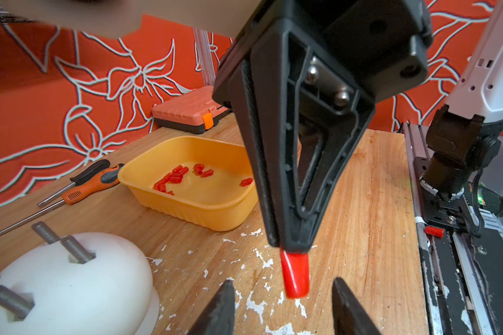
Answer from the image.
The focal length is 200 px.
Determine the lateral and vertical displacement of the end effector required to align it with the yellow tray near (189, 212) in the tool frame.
14.0 centimeters to the left, 10.1 centimeters down

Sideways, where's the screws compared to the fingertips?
16.7 centimeters to the left

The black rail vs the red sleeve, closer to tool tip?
the red sleeve

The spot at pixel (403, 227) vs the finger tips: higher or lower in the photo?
higher

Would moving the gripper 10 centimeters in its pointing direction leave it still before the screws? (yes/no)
no

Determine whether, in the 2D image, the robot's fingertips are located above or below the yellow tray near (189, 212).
below

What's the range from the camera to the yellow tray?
31.0 centimeters

